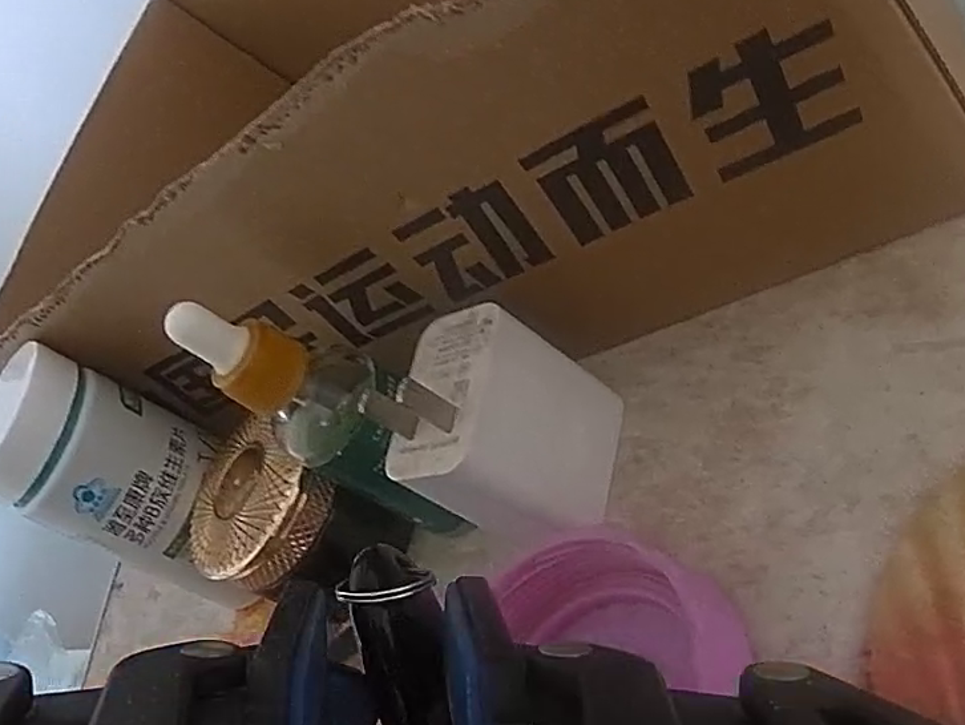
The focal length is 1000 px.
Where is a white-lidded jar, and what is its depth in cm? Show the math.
Pixel: (71, 448)
Edges: (97, 542), (162, 408)
Apparent size = √((162 − 97)² + (542 − 408)²) = 149 px
Real size ≈ 4.6 cm
Depth = focal length × real size ÷ apparent size = 1000 × 4.6 ÷ 149 = 30.9 cm
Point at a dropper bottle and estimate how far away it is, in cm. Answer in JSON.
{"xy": [336, 406], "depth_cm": 23.5}
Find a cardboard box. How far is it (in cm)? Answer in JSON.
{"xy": [588, 28], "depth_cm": 16.5}
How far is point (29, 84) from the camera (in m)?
1.017
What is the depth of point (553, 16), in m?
0.164
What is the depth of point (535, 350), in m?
0.225
